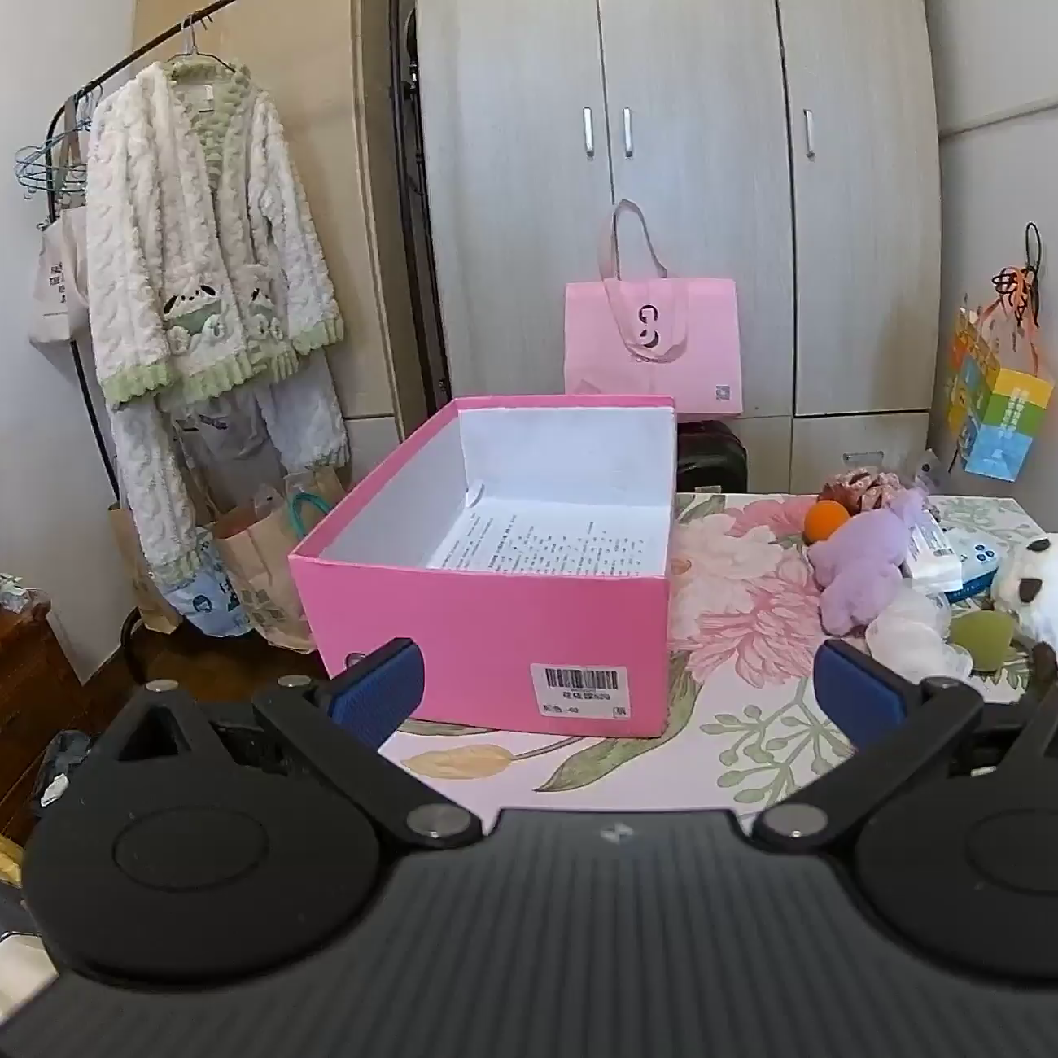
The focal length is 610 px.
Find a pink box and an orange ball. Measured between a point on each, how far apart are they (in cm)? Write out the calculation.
Pink box: at (508, 541), depth ~ 51.9 cm
Orange ball: at (824, 516), depth ~ 47.5 cm
Offset in the image plane ~ 26.4 cm
Depth offset = 51.9 - 47.5 = 4.4 cm
Total distance = sqrt(offset in the image plane**2 + depth offset**2) = sqrt(26.4**2 + 4.4**2) = 26.8 cm
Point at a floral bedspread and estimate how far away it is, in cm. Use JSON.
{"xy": [748, 732], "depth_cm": 31.8}
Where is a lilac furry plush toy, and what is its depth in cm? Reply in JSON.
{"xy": [856, 563], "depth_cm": 39.6}
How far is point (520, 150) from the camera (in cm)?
99.3
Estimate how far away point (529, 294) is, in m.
1.116
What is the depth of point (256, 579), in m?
1.063
